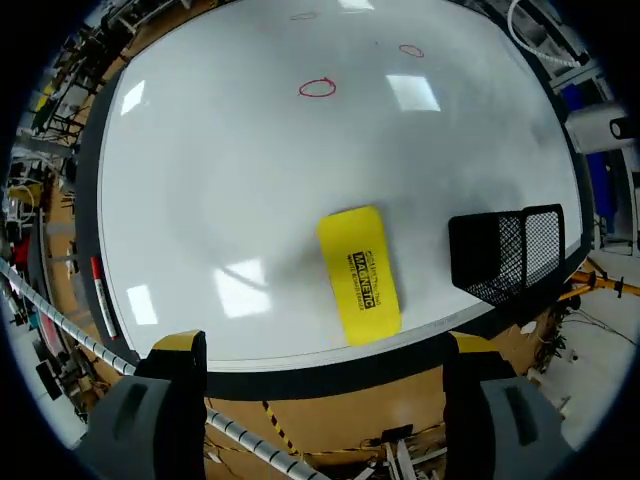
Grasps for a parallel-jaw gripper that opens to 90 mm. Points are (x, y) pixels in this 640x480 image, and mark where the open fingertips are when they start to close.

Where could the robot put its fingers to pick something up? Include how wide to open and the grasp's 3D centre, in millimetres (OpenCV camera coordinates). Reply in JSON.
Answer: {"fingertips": [[319, 287], [397, 265]], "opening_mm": 70, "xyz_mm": [29, 28, 178]}

